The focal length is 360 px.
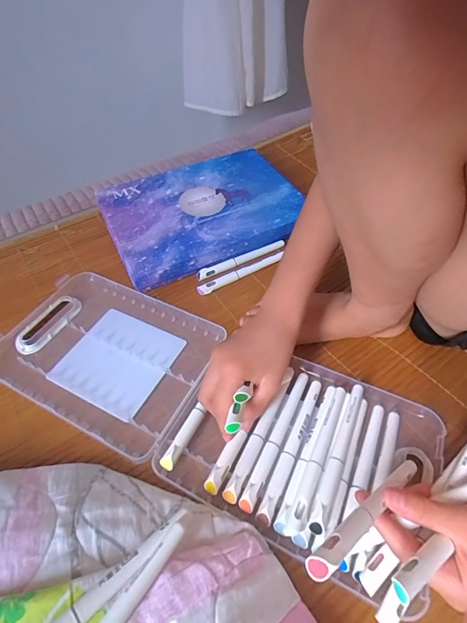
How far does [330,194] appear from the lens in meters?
0.208

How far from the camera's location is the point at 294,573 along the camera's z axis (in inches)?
10.55

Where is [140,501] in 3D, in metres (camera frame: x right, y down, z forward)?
(-0.069, 0.140, 0.280)

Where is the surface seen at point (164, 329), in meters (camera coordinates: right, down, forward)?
(-0.079, 0.020, 0.418)

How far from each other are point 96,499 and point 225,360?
137mm

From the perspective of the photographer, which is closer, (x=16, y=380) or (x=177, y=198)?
(x=16, y=380)

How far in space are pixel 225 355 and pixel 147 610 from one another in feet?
0.521

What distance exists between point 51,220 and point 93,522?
0.433 m

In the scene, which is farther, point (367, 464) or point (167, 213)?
point (167, 213)

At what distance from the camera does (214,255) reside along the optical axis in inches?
17.99

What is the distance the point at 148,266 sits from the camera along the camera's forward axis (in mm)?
432

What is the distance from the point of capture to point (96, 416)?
1.148 ft

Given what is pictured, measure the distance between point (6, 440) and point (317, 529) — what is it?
280mm

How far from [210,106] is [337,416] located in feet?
2.813

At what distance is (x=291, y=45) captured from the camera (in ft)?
2.800

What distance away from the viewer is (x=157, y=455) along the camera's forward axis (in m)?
0.314

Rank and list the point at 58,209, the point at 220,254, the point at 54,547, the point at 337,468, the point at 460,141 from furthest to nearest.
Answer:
the point at 58,209 → the point at 220,254 → the point at 337,468 → the point at 54,547 → the point at 460,141

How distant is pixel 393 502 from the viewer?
239 mm

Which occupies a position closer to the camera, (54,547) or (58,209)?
(54,547)

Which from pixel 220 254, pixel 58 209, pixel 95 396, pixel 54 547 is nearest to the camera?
pixel 54 547

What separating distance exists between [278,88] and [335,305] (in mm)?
835

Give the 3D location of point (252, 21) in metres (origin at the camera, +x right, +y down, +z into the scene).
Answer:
(0.043, -0.665, 0.764)

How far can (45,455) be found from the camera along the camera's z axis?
0.331m
